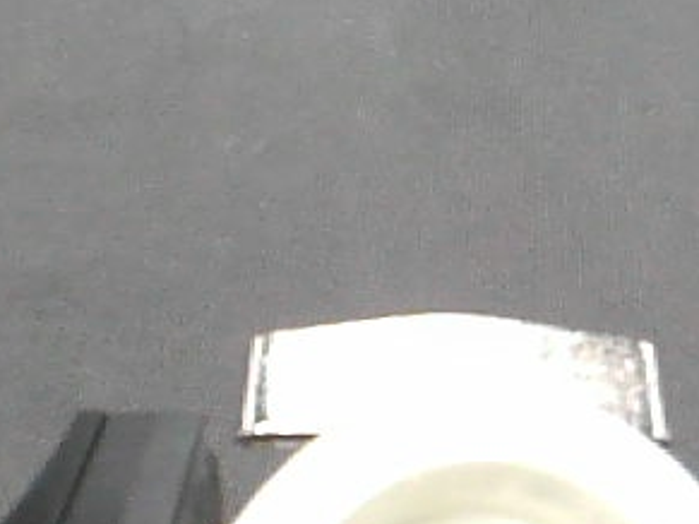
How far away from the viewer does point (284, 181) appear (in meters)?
0.640

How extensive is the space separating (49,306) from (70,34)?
0.221 m

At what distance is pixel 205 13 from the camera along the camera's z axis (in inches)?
29.51

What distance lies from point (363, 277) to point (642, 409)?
46.4 centimetres

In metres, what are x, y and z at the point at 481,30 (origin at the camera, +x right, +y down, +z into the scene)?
(0.082, -0.146, 0.736)

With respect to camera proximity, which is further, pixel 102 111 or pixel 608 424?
pixel 102 111

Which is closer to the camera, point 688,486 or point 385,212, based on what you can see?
point 688,486

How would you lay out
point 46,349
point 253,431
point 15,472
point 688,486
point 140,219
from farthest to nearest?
point 140,219 → point 46,349 → point 15,472 → point 253,431 → point 688,486

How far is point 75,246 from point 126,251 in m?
0.025

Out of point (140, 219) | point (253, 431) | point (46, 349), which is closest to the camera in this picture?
point (253, 431)

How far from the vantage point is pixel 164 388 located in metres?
0.545

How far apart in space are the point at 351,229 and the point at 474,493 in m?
0.518

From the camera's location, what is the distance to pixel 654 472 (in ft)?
0.315

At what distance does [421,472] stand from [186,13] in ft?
2.241

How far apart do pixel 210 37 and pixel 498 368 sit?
63.2 cm

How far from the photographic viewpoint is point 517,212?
62.0cm

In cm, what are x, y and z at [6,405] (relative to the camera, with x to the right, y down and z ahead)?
(-14.7, 6.1, 54.1)

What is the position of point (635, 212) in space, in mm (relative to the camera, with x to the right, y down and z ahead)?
(151, -26, 619)

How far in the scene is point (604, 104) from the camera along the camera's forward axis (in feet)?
2.243

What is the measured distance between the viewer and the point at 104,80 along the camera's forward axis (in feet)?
2.302

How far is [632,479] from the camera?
0.314 ft

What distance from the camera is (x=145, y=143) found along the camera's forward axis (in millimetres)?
664
